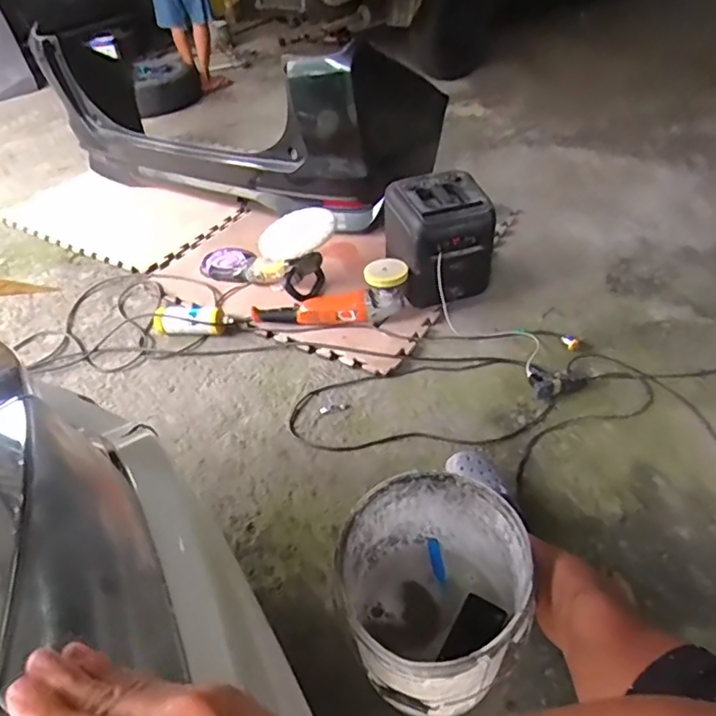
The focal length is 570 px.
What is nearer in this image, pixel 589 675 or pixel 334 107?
pixel 589 675

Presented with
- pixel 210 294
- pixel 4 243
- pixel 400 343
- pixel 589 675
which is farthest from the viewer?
pixel 4 243

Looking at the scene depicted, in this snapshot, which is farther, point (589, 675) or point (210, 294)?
point (210, 294)

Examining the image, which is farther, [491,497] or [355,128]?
[355,128]

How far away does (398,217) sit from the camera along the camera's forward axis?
5.235 ft

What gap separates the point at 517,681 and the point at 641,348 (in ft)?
3.184

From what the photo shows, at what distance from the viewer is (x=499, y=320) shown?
1.731 m

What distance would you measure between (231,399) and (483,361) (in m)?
0.713

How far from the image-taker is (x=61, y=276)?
211.8cm

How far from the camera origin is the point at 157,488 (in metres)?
0.593

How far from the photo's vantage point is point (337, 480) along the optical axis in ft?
4.343

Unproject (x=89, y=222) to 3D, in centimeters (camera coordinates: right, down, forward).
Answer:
(-114.6, -57.8, 242.2)

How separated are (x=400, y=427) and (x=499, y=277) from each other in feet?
2.058

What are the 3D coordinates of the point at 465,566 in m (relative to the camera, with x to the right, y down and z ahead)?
(0.196, 0.380, 1.031)

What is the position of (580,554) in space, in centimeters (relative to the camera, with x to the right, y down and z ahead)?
(45.4, 40.1, 115.7)

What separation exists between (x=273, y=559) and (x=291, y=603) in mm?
99

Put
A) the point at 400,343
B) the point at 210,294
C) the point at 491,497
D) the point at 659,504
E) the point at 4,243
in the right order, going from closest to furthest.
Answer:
the point at 491,497
the point at 659,504
the point at 400,343
the point at 210,294
the point at 4,243

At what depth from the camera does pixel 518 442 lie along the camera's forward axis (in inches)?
54.73

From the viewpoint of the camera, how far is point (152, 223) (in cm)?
236.9

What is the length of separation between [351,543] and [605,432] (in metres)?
0.758

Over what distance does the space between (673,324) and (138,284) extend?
1.733 meters

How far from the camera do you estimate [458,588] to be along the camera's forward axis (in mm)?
1016

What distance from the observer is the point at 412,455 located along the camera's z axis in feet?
4.379
